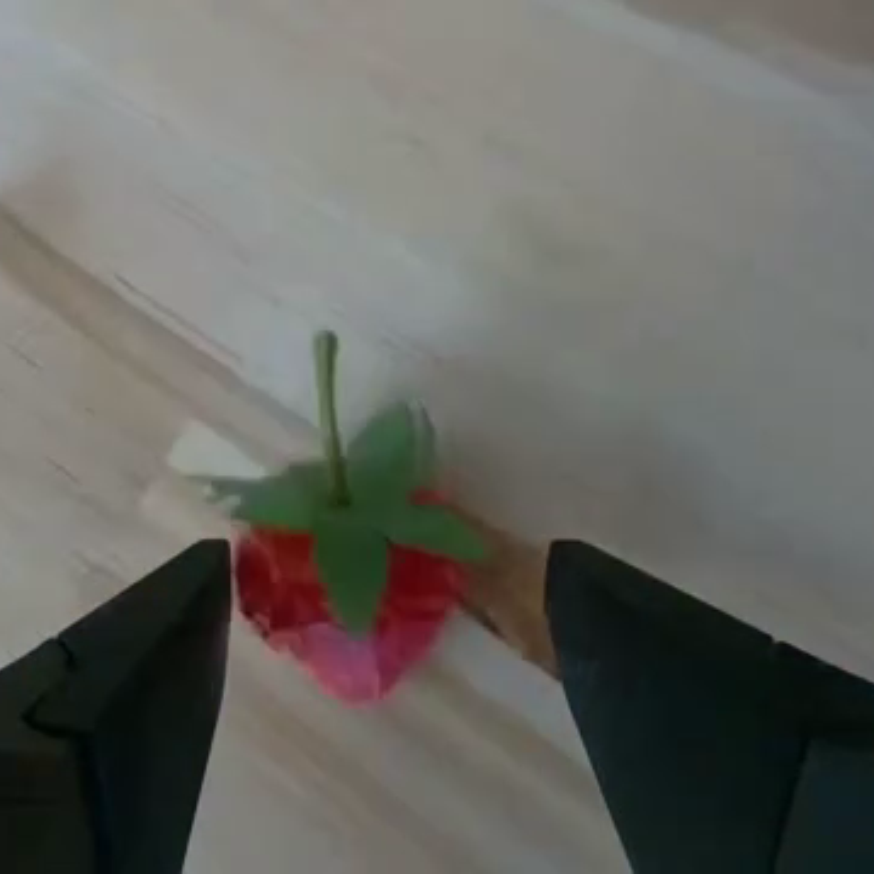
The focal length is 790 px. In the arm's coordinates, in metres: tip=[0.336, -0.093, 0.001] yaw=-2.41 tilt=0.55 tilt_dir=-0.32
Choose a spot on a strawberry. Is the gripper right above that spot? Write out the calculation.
Strawberry: at (350, 583)
Going straight down, the gripper lands at: (418, 579)
Error right in the picture ≈ -0.009 m
Error up in the picture ≈ -0.001 m
Picture right, in the arm's axes = (cos(yaw), sin(yaw)) = (cos(-2.41), sin(-2.41)) = (-0.744, -0.668)
Picture up, in the arm's axes = (-sin(yaw), cos(yaw)) = (0.668, -0.744)
Move = error right * picture right + error up * picture up = -0.009 * (-0.744, -0.668) + (-0.001) * (0.668, -0.744) = (0.006, 0.007) m
Goal = tip + move = (0.336, -0.093) + (0.006, 0.007) = (0.342, -0.086) m
Length of the move = sqrt(0.006^2 + 0.007^2) = 0.009 m
Lined up (within 0.02 m)? 0.009 < 0.02, so yes
